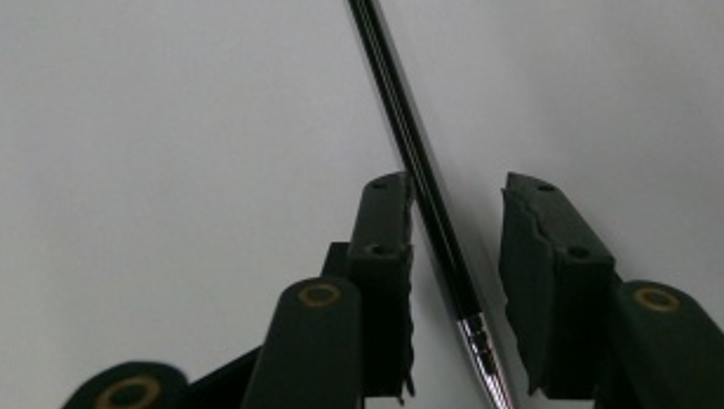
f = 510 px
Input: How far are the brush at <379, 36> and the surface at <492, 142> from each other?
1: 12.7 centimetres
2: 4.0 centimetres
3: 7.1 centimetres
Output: 2: 4.0 centimetres
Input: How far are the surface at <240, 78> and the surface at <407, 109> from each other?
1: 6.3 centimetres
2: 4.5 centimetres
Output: 2: 4.5 centimetres
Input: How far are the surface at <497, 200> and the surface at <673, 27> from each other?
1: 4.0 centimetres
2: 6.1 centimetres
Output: 2: 6.1 centimetres
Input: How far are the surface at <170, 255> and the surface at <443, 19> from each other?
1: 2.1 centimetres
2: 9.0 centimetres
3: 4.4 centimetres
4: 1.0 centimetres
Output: 2: 9.0 centimetres
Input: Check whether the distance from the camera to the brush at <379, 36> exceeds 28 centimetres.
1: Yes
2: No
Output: 2: No
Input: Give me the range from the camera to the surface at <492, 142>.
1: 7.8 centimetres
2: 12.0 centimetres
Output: 2: 12.0 centimetres
